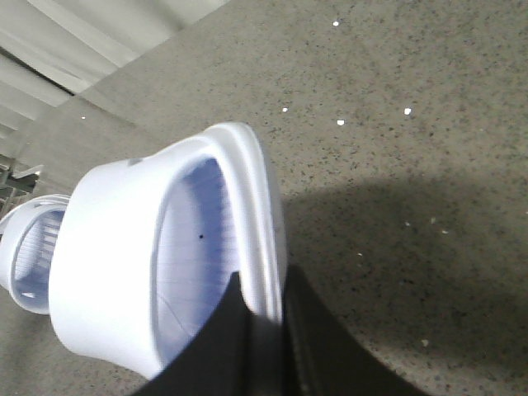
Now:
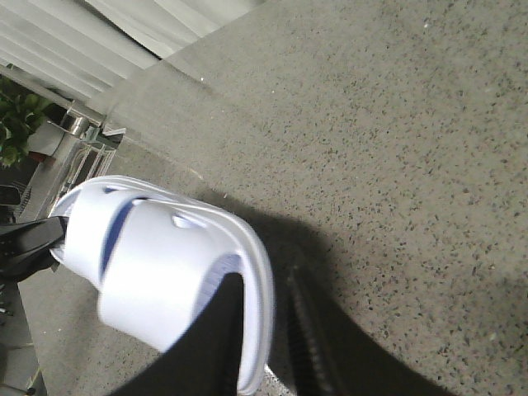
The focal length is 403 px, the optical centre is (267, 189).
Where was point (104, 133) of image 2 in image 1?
[13, 176]
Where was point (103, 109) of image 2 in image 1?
[10, 152]
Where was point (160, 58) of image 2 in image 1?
[73, 94]
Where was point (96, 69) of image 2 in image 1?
[0, 113]
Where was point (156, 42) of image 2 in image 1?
[70, 77]
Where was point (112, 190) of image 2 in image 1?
moved
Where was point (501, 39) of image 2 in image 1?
[388, 26]
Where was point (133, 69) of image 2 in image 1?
[43, 109]
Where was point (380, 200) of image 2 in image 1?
[317, 156]
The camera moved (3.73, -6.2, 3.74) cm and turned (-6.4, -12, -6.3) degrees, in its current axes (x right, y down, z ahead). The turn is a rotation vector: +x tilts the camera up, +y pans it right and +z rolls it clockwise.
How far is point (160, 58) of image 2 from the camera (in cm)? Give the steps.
Match in image 1: (73, 94)
Lens distortion: small
Without the rotation = (73, 94) rotated by (6.4, 12, 6.3) degrees = (177, 38)
Disparity in y = 38 − 58 = -20 px
Pixels from centre = 38 − 189 = -151 px
Depth = (focal length × move down − pixels from centre × move ahead) / disparity = (403 × (-6.2) − (-151) × 3.74) / (-20) = (-2498.6 − (-564.74)) / (-20) = -1933.86 / (-20) = 96.7 cm
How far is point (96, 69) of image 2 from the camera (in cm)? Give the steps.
Match in image 1: (0, 113)
Lens distortion: small
Without the rotation = (0, 113) rotated by (6.4, 12, 6.3) degrees = (113, 53)
Disparity in x = 113 − 96 = 17 px
Pixels from centre = 113 − 267 = -154 px
Depth = (focal length × move right − pixels from centre × move ahead) / disparity = (403 × 3.73 − (-154) × 3.74) / 17 = (1503.19 − (-575.96)) / 17 = 2079.15 / 17 = 122.3 cm
